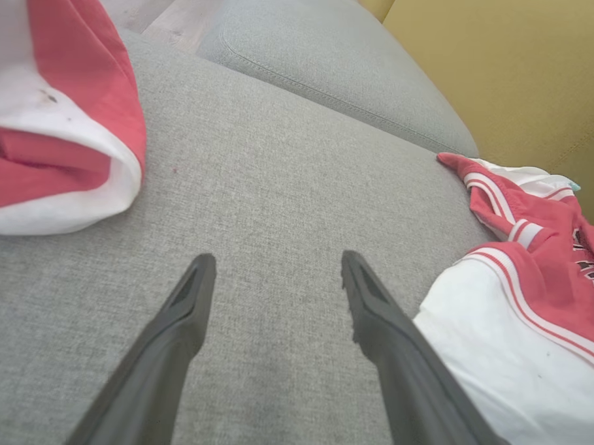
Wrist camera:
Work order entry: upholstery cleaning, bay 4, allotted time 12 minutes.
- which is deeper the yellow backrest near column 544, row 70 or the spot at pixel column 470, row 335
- the yellow backrest near column 544, row 70
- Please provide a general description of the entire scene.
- Two dark gripper fingers extend over a grey upholstered surface. Red and white fabric lies at the left edge, and a red and white garment with striped trim lies at the right. A grey cushioned section and a yellow upholstered section are visible in the background.
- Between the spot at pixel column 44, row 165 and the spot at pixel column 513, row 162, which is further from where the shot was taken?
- the spot at pixel column 513, row 162
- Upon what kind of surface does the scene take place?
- The scene takes place on a grey, fabric-covered seat that resembles a sofa.
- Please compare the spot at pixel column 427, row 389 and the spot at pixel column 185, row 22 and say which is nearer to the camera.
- the spot at pixel column 427, row 389
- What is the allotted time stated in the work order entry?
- 12 minutes
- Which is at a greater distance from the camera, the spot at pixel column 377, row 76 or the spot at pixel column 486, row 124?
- the spot at pixel column 486, row 124
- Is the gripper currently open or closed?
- The gripper is open, with a clear gap between its two fingers.
